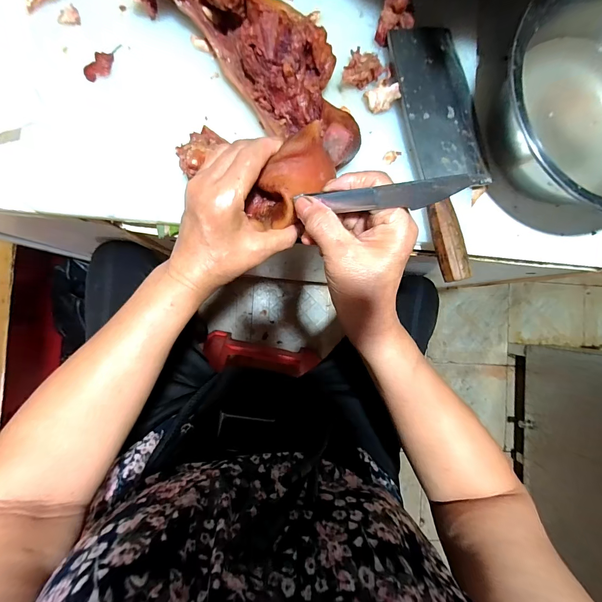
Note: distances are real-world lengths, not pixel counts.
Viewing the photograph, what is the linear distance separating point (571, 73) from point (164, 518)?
62.8 cm

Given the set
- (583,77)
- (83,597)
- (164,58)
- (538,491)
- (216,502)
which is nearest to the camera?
(83,597)

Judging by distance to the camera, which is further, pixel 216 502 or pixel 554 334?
pixel 554 334

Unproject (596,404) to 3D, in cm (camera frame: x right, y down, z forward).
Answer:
(76.5, 26.7, 79.0)

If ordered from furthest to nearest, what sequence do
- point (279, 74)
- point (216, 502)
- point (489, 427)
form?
point (489, 427) > point (279, 74) > point (216, 502)

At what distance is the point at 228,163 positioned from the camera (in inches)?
9.37

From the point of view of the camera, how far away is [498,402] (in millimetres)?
1104

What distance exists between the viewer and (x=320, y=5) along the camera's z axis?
1.175 feet

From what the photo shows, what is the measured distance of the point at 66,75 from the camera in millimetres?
321

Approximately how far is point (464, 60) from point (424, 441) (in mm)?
431

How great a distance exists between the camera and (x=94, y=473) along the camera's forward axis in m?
0.243

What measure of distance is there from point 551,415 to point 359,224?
1.057 metres

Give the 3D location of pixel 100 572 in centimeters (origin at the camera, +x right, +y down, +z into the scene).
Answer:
(-10.6, 14.3, 16.1)

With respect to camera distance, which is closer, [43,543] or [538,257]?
[43,543]

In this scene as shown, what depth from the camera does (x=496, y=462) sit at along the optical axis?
276 mm

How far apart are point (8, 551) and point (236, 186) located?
0.278 metres

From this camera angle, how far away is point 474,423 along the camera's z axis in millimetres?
277

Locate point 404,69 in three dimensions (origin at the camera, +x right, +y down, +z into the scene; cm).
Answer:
(11.5, -25.8, 34.0)

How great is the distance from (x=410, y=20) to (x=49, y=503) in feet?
1.878

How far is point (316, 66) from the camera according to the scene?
313 millimetres

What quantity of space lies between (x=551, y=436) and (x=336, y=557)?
1079 millimetres

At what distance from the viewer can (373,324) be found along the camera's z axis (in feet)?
0.769

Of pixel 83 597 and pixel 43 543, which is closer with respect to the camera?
pixel 83 597
